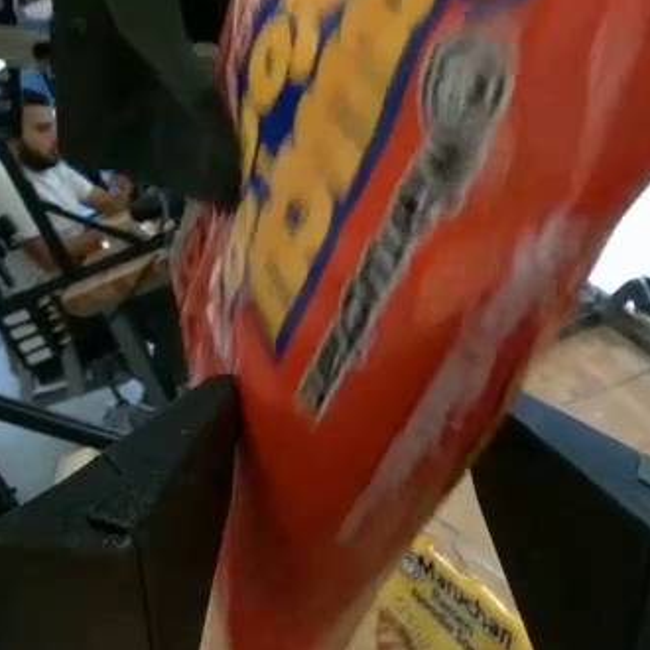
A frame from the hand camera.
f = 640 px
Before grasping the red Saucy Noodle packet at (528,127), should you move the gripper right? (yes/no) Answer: yes
